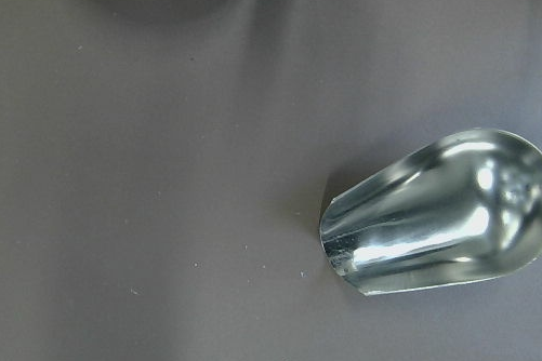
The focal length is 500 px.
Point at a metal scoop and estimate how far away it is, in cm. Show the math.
Location: (440, 215)
Endpoints: (443, 138), (466, 283)
Size in the image = sqrt((466 - 443)^2 + (283 - 138)^2) = 147 px
True size: about 9.8 cm
Distance = focal length * true size / size in the image = 500 * 9.8 / 147 = 33.3 cm
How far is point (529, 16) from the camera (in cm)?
35.7
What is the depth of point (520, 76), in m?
0.357
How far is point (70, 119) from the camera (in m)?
0.347
